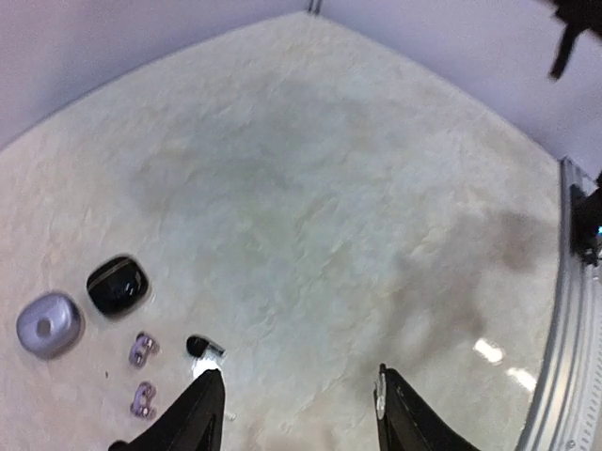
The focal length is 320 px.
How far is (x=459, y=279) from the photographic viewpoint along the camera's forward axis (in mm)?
318

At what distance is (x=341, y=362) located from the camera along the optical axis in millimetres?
251

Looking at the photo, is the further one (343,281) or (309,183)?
(309,183)

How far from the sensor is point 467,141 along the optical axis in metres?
0.476

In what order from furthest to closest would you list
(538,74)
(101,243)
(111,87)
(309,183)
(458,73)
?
(458,73)
(538,74)
(111,87)
(309,183)
(101,243)

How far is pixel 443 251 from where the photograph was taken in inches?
13.21

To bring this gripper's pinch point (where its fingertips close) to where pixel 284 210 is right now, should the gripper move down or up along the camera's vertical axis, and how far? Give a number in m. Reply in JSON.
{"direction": "up", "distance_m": 0.063}

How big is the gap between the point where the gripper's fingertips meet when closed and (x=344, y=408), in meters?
0.173

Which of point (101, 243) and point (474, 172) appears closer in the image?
point (101, 243)

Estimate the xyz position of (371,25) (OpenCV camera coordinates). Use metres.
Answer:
(0.181, -0.486, 0.683)

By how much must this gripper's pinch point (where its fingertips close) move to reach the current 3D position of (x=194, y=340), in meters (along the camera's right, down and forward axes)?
(-0.083, 0.042, 0.140)

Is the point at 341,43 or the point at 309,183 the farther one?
the point at 341,43

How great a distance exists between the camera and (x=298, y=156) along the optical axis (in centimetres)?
37.7

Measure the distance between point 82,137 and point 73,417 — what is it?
1.064 feet

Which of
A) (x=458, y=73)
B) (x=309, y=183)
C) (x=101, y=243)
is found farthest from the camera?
(x=458, y=73)

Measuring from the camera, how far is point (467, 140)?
18.80 inches

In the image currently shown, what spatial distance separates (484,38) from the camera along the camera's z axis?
1.735 ft

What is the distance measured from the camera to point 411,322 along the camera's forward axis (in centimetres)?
28.2

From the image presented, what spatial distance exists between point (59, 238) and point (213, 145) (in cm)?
20.5

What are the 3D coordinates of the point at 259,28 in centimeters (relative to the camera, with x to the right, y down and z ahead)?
(-8.1, -39.9, 57.9)

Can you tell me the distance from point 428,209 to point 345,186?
0.351 feet

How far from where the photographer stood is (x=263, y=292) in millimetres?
276

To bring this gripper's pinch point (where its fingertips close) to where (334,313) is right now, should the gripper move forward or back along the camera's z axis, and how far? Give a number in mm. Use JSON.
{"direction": "forward", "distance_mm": 183}

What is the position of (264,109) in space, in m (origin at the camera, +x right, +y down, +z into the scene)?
(-0.046, -0.153, 0.419)

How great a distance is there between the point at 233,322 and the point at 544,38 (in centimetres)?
74.1

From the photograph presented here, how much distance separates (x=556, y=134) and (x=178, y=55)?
79.9 centimetres

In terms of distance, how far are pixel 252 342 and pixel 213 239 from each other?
0.104 meters
